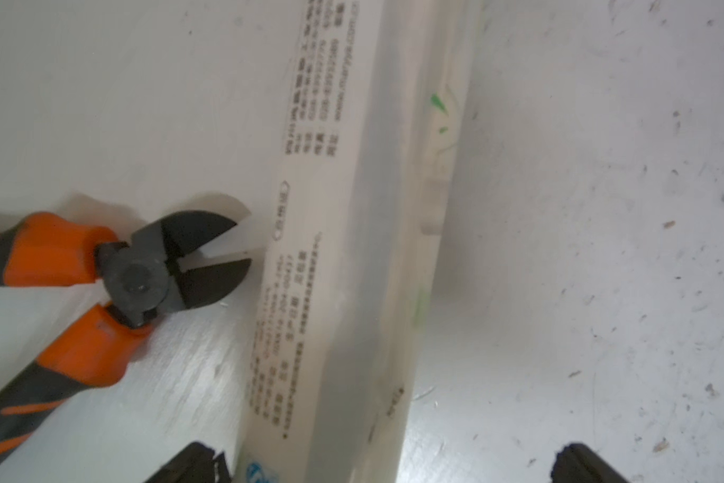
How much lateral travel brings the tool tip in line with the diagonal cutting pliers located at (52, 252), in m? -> Left 0.092 m.
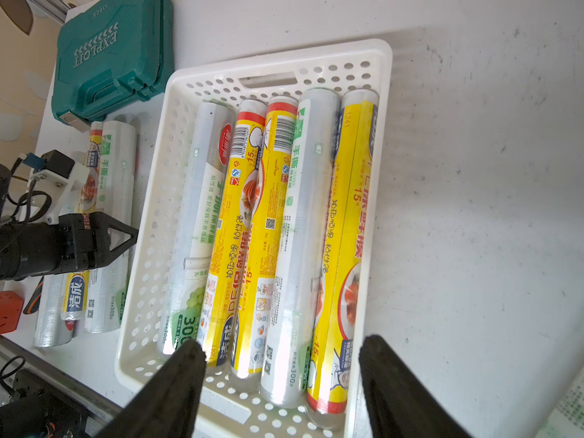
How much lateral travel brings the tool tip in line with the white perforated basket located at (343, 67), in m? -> Right 0.064 m.
